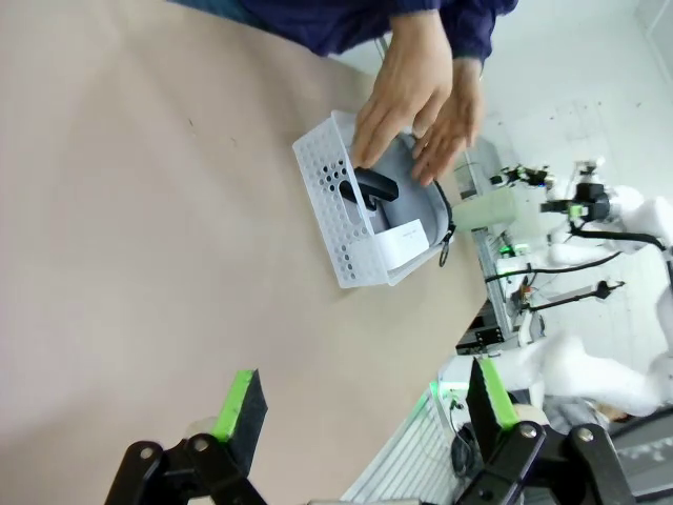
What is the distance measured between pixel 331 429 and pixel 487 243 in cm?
164.7

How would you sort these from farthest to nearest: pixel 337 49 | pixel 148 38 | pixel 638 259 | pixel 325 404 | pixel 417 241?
pixel 638 259
pixel 337 49
pixel 417 241
pixel 325 404
pixel 148 38

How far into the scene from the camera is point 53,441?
0.18 m

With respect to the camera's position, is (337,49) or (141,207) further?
(337,49)

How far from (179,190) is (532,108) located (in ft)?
9.07

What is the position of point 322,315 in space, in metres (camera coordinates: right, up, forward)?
(-0.016, -0.065, 0.436)

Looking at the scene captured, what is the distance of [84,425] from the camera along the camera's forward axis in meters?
0.20

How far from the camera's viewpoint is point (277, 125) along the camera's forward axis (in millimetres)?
452

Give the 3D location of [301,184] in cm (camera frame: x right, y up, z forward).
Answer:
(-4.3, 9.1, 46.4)

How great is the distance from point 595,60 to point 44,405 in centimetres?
309.1

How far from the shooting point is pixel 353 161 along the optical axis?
420 millimetres

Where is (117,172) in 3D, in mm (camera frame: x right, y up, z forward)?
(-177, 69, 268)

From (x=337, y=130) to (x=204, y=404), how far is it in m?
0.32

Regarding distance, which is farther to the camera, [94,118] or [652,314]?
[652,314]

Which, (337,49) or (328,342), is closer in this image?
(328,342)

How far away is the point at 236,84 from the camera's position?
408mm

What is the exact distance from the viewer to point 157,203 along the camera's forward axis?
29.5 cm

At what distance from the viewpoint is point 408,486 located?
2.429ft

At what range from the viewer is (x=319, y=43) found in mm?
572

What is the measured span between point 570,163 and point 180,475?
9.503 ft

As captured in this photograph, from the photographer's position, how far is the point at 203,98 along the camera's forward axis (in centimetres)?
36.2

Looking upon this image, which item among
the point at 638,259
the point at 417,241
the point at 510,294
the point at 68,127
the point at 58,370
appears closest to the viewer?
the point at 58,370

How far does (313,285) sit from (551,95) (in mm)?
2681
